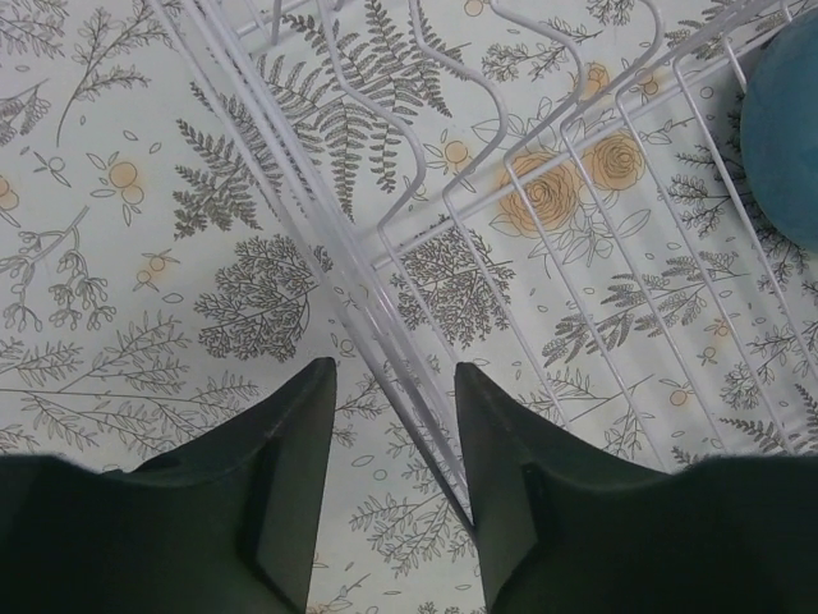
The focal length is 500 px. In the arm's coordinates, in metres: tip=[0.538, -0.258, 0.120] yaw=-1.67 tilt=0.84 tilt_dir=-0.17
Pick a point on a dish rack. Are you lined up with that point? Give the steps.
Dish rack: pixel (308, 210)
Spot straight below the gripper: (382, 340)
Offset right in the image ≈ -0.034 m
Offset up in the image ≈ 0.062 m
Image right, in the arm's axes = (cos(yaw), sin(yaw)) = (cos(-1.67), sin(-1.67)) = (-0.099, -0.995)
Image up, in the arm's axes = (-sin(yaw), cos(yaw)) = (0.995, -0.099)
Move = offset right × image right + offset up × image up = -0.034 × (-0.099, -0.995) + 0.062 × (0.995, -0.099) = (0.065, 0.028) m
New position = tip + move = (0.538, -0.258) + (0.065, 0.028) = (0.603, -0.230) m
Length of the move = √(0.065² + 0.028²) = 0.071 m
Lined up (within 0.02 m)? 0.071 ≥ 0.02, so no
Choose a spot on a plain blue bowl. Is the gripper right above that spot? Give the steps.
Plain blue bowl: pixel (780, 114)
Spot straight below the gripper: (382, 340)
Offset right in the image ≈ 0.163 m
Offset up in the image ≈ 0.098 m
Image right, in the arm's axes = (cos(yaw), sin(yaw)) = (cos(-1.67), sin(-1.67)) = (-0.099, -0.995)
Image up, in the arm's axes = (-sin(yaw), cos(yaw)) = (0.995, -0.099)
Move = offset right × image right + offset up × image up = 0.163 × (-0.099, -0.995) + 0.098 × (0.995, -0.099) = (0.081, -0.172) m
New position = tip + move = (0.538, -0.258) + (0.081, -0.172) = (0.619, -0.430) m
Length of the move = √(0.081² + (-0.172)²) = 0.190 m
Lined up (within 0.02 m)? 0.190 ≥ 0.02, so no
